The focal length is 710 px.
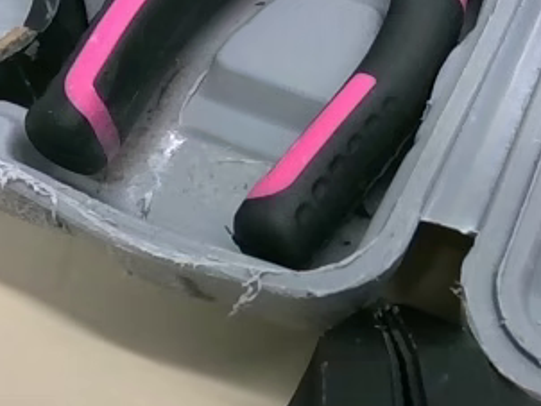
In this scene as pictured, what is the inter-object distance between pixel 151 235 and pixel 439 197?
0.129 ft

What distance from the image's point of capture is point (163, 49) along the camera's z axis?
0.118 metres

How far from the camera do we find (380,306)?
0.091 m

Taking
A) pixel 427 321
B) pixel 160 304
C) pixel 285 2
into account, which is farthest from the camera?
pixel 285 2

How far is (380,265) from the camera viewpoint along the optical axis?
0.089m

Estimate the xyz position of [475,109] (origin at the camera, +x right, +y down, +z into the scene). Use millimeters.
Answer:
(31, -14, 105)

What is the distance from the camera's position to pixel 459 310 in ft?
0.307

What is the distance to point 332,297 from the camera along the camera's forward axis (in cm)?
8.8

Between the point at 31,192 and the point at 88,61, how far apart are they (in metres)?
0.021

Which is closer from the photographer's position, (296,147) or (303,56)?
(296,147)

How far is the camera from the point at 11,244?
118 millimetres

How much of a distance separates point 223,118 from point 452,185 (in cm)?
4.1

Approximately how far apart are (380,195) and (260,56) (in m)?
0.035

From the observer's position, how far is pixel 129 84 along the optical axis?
0.112 meters

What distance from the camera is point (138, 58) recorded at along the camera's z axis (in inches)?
4.47

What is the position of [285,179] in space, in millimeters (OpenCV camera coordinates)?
(2, -3, 98)

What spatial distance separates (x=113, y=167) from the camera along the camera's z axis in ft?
0.382

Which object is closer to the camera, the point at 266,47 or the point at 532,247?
the point at 532,247

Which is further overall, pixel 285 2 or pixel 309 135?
pixel 285 2

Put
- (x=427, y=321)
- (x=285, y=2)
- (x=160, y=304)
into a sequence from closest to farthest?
(x=427, y=321) < (x=160, y=304) < (x=285, y=2)

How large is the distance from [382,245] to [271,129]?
0.035 m

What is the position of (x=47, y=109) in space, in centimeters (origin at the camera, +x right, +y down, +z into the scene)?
(-3.2, -1.3, 10.6)

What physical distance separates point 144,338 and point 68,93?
37 millimetres
